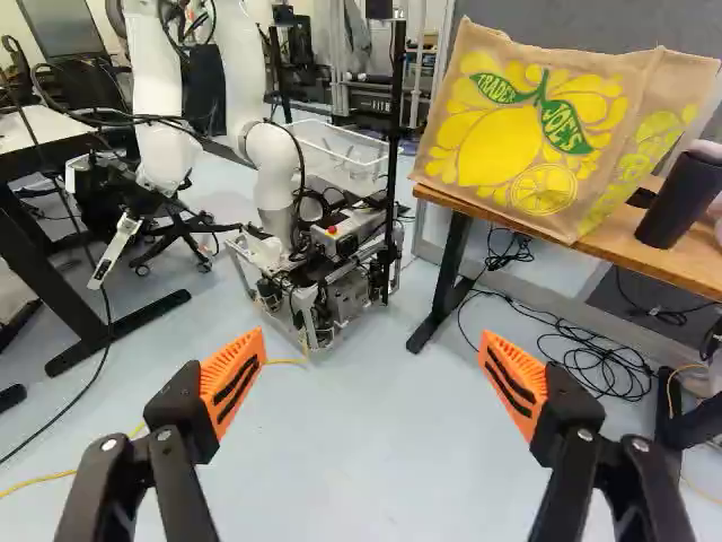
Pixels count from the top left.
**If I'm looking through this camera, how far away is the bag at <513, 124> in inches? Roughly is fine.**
approximately 23 inches

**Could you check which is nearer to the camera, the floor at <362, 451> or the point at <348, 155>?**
the floor at <362, 451>

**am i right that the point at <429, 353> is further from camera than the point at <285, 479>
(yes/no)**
yes

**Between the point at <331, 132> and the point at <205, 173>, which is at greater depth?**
the point at <205, 173>

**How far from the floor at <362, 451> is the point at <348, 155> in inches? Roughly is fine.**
approximately 46 inches

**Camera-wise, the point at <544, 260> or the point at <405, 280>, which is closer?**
the point at <544, 260>

